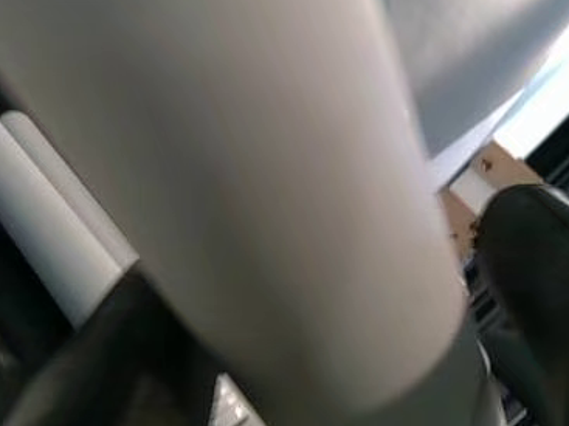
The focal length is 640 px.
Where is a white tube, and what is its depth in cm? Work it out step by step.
Position in the image: (298, 189)
Endpoints: (103, 204), (380, 7)
Size in pixels = √((380 - 103)² + (204 - 7)²) = 340 px
Physical size ≈ 3.2 cm
Distance = focal length · physical size / size in pixels = 640 · 3.2 / 340 = 6.0 cm
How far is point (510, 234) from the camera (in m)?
0.09
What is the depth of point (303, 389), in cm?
6.9
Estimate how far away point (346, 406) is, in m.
0.07
